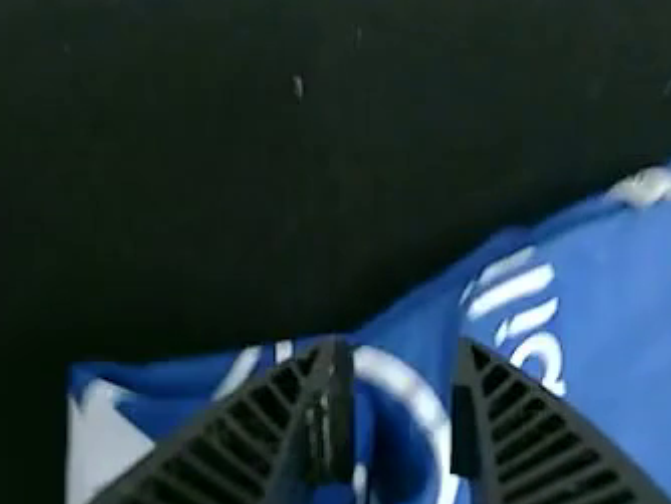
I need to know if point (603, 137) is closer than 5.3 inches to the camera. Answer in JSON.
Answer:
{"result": false}
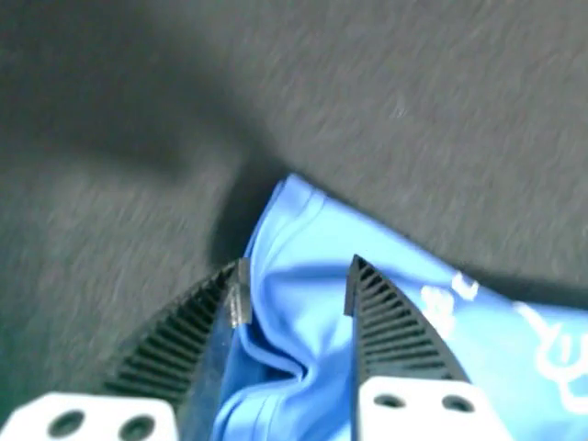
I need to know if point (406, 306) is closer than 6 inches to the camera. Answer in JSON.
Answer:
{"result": true}
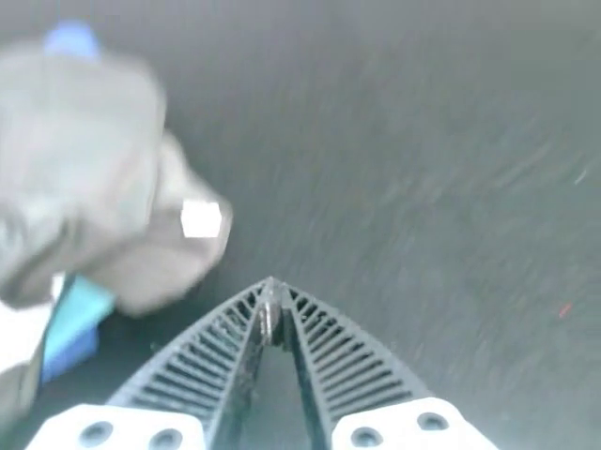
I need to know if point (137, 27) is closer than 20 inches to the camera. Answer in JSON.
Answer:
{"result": true}
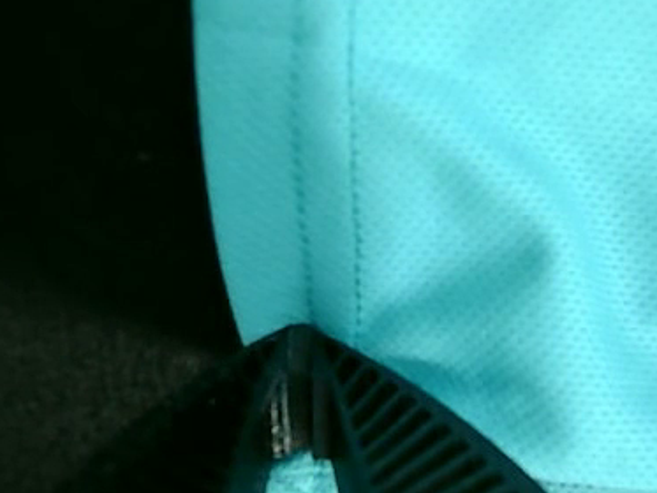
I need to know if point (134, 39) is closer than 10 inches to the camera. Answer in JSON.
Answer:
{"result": true}
